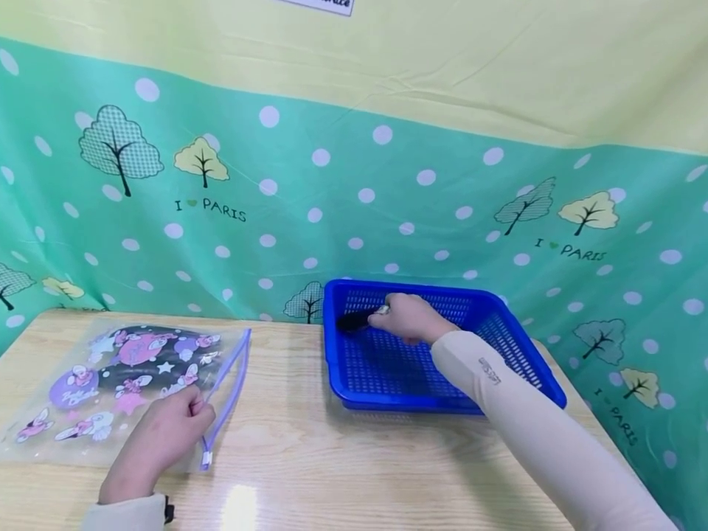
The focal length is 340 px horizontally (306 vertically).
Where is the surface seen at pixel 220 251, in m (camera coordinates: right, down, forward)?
(-0.226, -0.026, 0.559)

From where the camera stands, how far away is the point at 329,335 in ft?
1.766

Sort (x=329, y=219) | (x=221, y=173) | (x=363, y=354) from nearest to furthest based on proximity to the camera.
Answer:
(x=221, y=173)
(x=329, y=219)
(x=363, y=354)

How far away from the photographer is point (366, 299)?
2.285ft

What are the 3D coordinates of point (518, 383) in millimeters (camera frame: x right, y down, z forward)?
(177, 141, 396)

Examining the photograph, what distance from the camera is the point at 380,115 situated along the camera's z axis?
45.7cm

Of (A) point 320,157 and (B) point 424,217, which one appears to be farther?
(B) point 424,217

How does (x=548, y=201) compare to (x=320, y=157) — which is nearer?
(x=320, y=157)

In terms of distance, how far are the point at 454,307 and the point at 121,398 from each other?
610 millimetres

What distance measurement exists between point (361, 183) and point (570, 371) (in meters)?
0.682

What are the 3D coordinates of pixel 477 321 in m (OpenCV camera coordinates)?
(0.241, 0.121, 0.710)

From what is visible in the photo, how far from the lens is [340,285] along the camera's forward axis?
64.4 centimetres

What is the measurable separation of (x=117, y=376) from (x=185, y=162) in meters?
0.360

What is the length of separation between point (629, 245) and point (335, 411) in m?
0.562

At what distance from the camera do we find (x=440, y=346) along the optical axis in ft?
1.426

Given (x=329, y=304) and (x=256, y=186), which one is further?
(x=329, y=304)

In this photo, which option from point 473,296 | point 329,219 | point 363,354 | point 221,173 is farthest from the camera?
point 473,296

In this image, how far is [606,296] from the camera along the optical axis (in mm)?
713

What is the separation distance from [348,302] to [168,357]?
331 millimetres

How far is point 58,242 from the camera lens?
0.496 meters

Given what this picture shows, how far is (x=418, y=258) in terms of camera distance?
646 millimetres

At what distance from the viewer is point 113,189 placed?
1.424ft

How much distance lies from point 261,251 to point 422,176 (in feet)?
0.906
